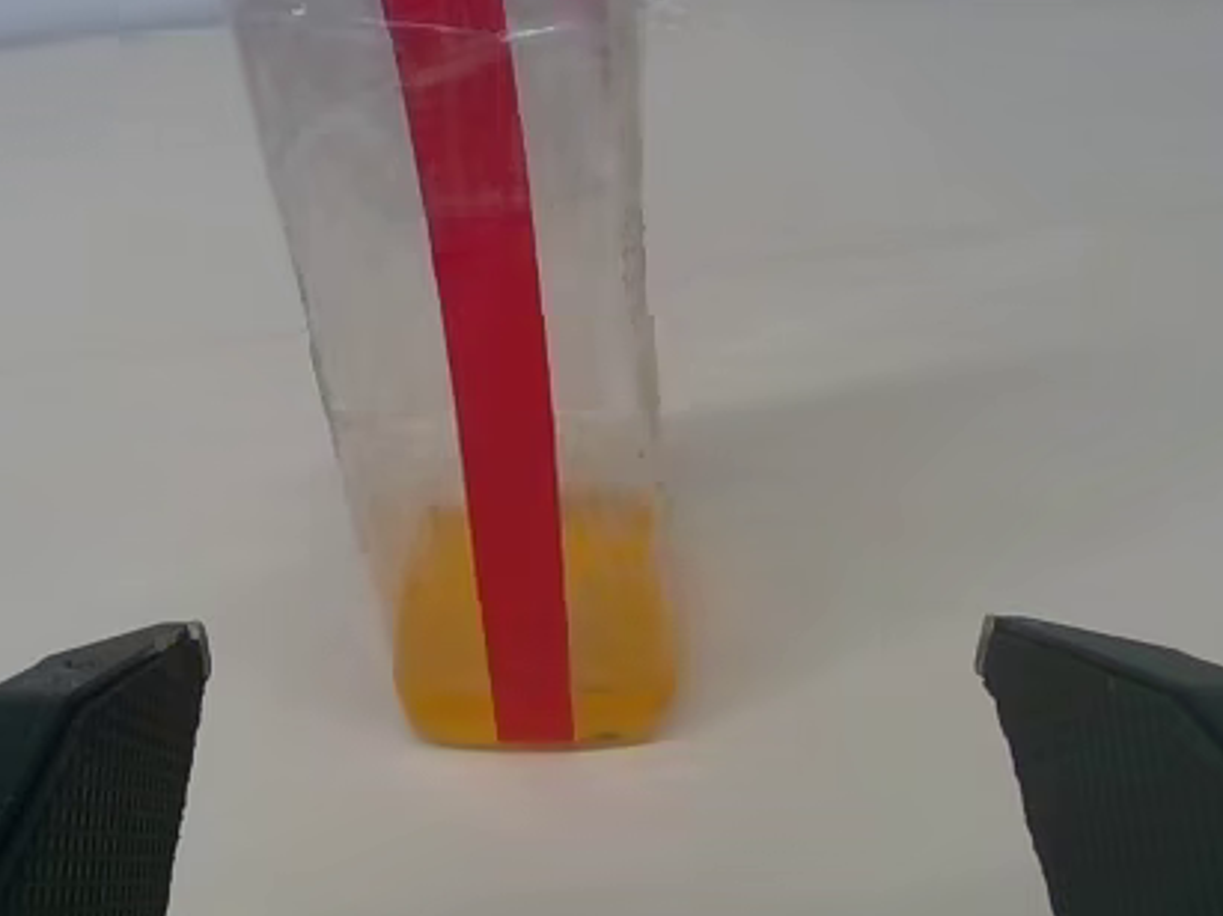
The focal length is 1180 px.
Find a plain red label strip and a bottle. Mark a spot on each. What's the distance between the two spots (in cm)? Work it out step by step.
Plain red label strip: pixel (477, 346), depth ≈ 14.3 cm
Bottle: pixel (477, 286), depth ≈ 13.9 cm
Gap in the image plane ≈ 0.6 cm
Depth gap = 14.3 - 13.9 = 0.4 cm
Distance = √(gap in the image plane² + depth gap²) = √(0.6² + 0.4²) = 0.7 cm
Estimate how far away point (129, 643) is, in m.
0.095
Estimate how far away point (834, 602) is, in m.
0.193
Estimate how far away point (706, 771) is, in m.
0.168
